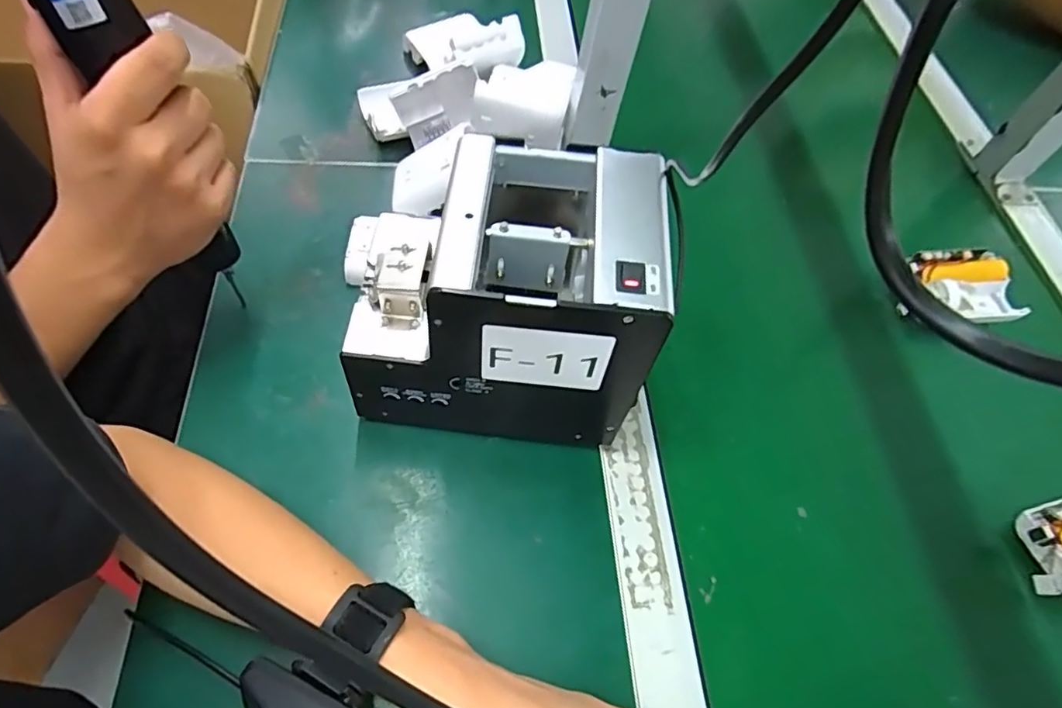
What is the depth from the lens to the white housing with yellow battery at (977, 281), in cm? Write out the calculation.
Edges: (908, 260), (1029, 313)
Real size parallel to the image plane ≈ 11.4 cm
Size in the image = √((1029 − 908)² + (313 − 260)²) = 132 px
Focal length ≈ 570 px
Distance from the camera = focal length × real size / size in the image = 570 × 11.4 / 132 = 49.2 cm
